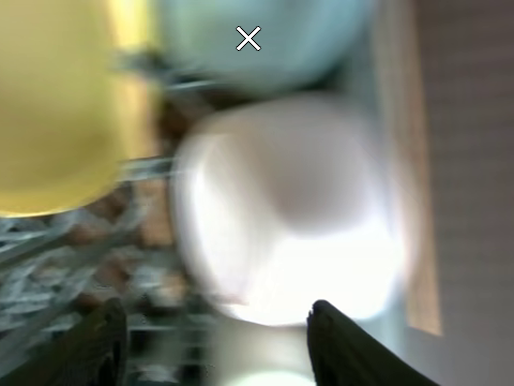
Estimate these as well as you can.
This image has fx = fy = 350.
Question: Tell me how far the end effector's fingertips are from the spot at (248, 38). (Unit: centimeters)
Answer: ~19.1 cm

